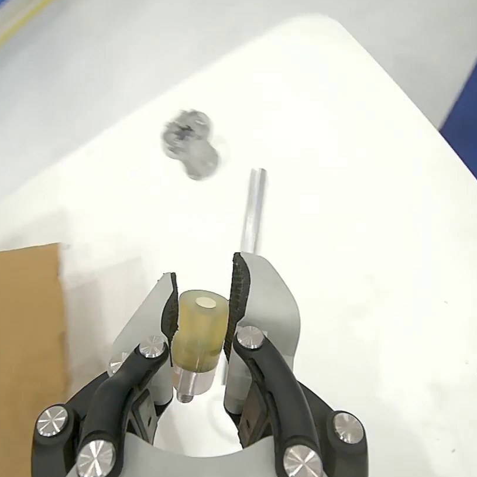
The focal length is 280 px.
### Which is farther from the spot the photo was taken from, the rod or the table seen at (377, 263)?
The rod.

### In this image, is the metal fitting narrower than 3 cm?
No.

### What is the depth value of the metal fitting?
Approximately 28.9 cm.

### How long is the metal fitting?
Approximately 7.0 cm.

